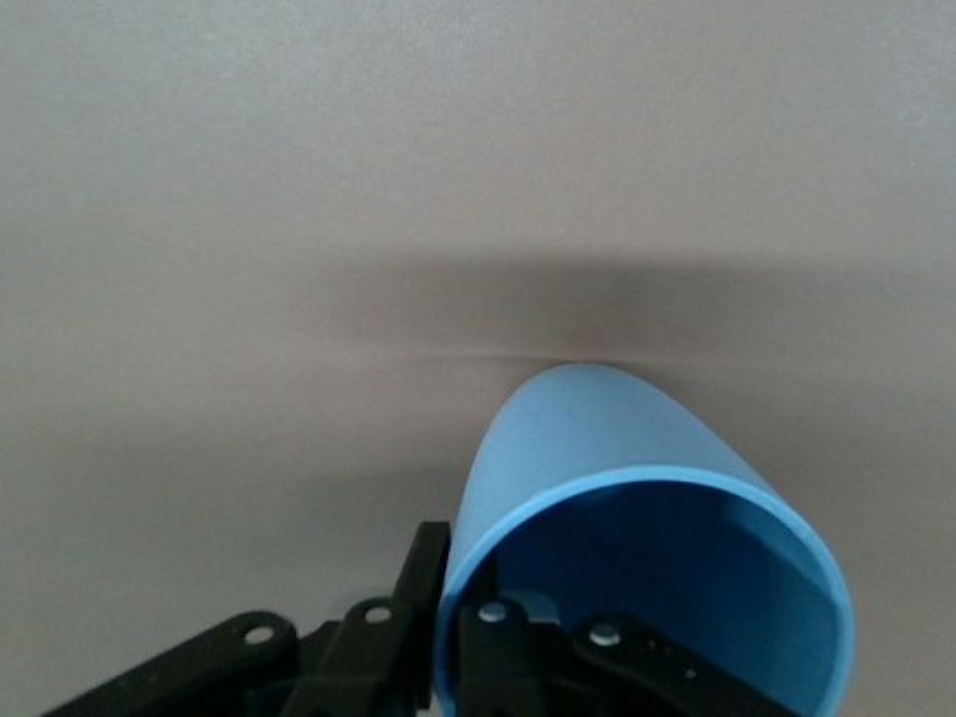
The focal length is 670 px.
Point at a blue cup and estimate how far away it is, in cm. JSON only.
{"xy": [607, 501], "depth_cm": 21.9}
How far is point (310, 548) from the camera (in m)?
0.228
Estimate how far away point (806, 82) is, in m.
0.187
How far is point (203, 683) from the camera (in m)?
0.098
